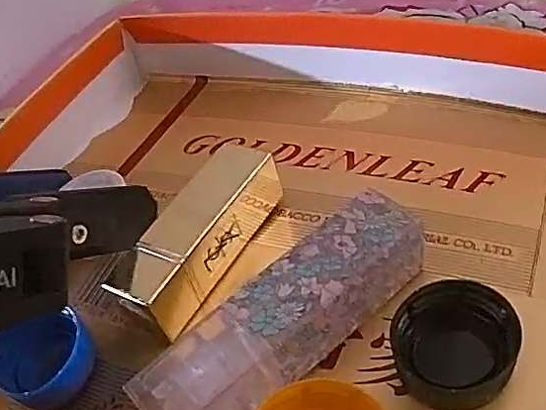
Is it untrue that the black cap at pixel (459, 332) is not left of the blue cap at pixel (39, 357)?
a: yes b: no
b
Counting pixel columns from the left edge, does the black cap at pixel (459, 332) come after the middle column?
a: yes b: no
a
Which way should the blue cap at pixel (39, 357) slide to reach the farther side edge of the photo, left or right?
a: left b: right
b
